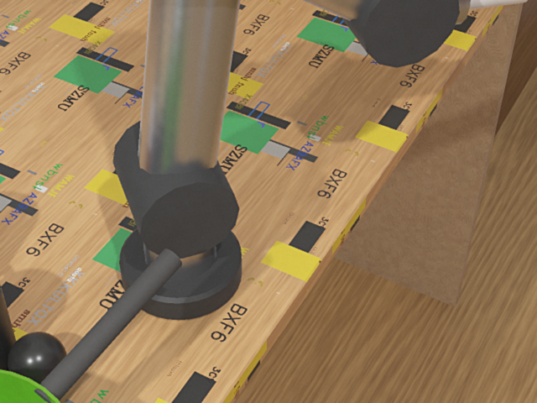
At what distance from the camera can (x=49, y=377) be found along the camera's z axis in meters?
0.850

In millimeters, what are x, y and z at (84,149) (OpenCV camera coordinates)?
(-227, -64, 1229)

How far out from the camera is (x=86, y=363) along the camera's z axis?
0.861 m

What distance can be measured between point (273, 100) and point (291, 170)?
0.446 ft

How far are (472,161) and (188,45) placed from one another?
41.34 inches

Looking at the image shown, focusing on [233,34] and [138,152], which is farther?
[138,152]

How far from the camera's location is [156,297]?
1.020 meters

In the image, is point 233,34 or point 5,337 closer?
point 233,34

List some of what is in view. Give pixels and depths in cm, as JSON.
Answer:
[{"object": "ball", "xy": [35, 355], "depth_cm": 94.2}]

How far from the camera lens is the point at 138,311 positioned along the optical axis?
892 millimetres

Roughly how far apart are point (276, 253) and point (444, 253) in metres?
0.934

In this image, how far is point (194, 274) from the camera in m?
1.033

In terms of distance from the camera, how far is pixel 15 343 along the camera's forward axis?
3.142 feet

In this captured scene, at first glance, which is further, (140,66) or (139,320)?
(140,66)

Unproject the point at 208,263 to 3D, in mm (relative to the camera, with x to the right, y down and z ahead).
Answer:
(-62, 64, 1039)

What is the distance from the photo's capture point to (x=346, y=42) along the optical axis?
4.564 feet

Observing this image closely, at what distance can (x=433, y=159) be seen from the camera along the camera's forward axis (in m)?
1.835

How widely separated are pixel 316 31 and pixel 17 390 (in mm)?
735
